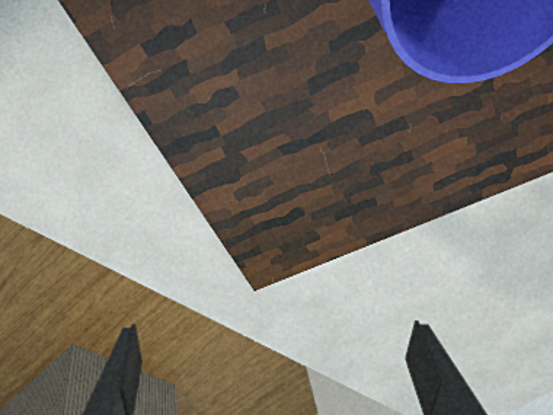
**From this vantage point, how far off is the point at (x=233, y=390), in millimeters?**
2054

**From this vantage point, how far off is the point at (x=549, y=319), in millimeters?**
562

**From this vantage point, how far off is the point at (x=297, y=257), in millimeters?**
438

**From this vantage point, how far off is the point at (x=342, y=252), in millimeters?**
444

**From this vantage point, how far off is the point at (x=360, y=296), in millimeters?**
486

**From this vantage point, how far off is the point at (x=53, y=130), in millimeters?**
327

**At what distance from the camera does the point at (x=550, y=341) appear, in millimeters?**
590

